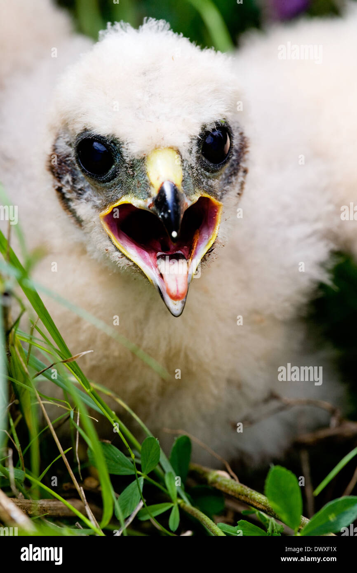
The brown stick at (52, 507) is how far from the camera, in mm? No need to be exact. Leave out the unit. 199
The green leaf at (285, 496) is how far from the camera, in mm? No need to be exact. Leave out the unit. 174
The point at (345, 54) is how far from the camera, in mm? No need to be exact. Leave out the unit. 264
